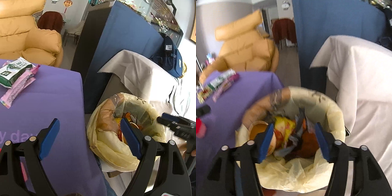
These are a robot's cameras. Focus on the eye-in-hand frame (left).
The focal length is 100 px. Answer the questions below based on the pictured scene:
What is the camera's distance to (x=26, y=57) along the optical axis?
0.39 metres

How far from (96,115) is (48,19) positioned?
6.517 feet

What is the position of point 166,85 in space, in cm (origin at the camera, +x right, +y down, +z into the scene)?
(50.0, -8.8, 54.5)

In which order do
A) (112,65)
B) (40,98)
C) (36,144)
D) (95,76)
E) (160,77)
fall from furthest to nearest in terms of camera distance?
(95,76) → (112,65) → (160,77) → (40,98) → (36,144)

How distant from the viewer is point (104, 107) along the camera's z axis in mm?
256

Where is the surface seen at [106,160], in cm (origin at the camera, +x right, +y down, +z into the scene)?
(2.1, 14.1, 18.1)

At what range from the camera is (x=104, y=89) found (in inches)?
29.27

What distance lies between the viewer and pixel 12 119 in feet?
0.44

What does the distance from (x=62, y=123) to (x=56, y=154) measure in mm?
71

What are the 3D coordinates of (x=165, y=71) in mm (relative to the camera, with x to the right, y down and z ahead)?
(544, -207, 590)

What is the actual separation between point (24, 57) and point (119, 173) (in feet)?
2.71

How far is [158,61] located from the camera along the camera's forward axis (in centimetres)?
64.3

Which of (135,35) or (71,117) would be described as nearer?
(71,117)

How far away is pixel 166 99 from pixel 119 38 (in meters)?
0.65

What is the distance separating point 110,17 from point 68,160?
0.58 meters

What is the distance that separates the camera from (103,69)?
22.39 inches

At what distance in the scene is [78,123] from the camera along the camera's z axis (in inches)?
8.27

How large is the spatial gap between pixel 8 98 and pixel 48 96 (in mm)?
111

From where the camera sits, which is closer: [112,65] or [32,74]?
[32,74]

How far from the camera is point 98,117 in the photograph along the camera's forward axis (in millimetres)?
239

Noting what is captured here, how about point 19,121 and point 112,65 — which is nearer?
point 19,121

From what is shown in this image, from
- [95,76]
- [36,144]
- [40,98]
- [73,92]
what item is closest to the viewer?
[36,144]

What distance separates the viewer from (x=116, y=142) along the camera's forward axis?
188mm
